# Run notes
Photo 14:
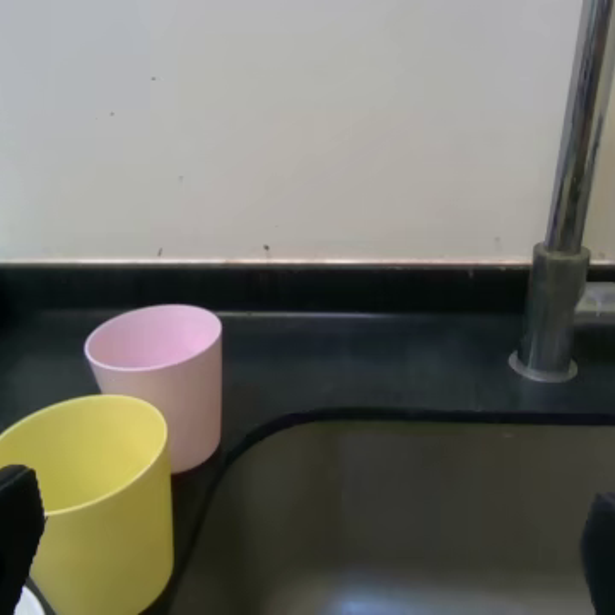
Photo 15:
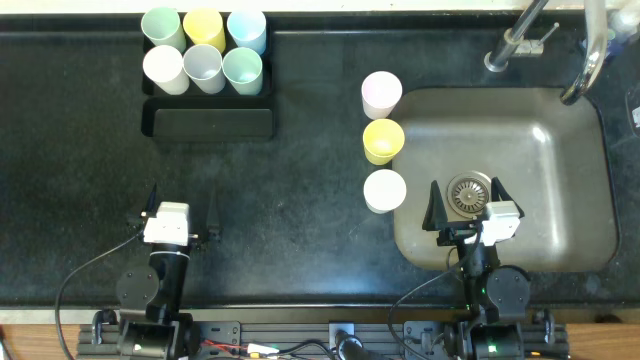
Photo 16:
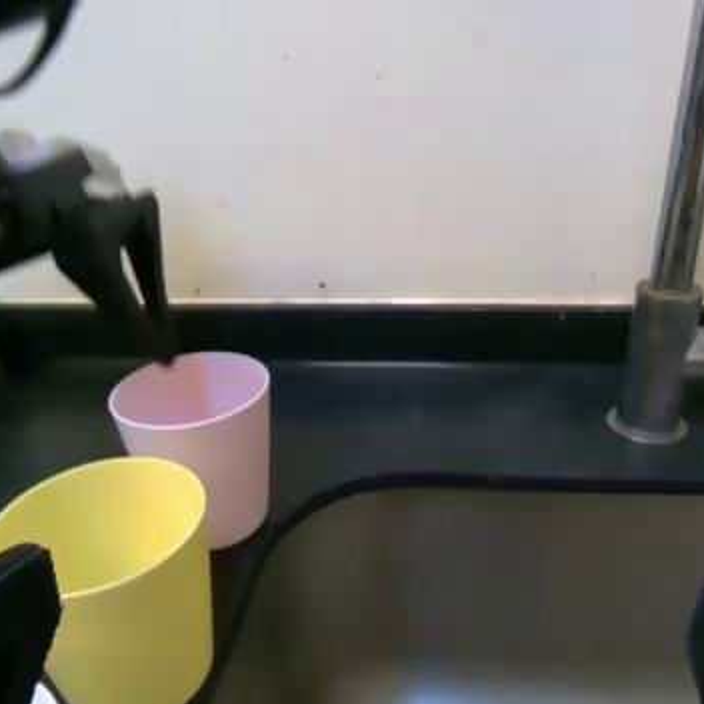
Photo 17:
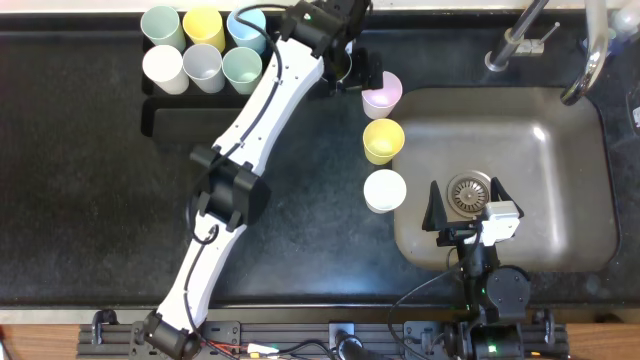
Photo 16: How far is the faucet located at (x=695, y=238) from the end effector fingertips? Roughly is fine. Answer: 30 centimetres
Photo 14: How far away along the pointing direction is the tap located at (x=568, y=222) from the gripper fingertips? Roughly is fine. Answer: 26 centimetres
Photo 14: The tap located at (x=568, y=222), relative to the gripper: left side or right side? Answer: Right
